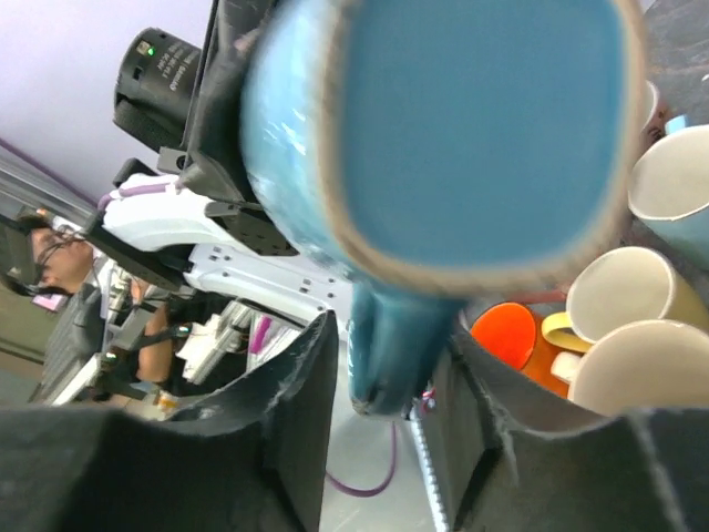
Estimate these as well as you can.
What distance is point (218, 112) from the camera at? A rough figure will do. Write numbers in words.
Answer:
one hundred seven millimetres
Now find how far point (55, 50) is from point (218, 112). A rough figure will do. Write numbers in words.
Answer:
six hundred eighty-two millimetres
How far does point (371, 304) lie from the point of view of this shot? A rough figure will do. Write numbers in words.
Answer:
one hundred two millimetres
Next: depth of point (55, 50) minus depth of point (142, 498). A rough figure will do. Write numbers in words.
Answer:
five hundred ninety-eight millimetres
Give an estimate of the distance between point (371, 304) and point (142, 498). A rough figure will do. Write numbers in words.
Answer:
sixty-five millimetres
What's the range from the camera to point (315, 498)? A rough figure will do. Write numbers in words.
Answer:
one hundred nine millimetres
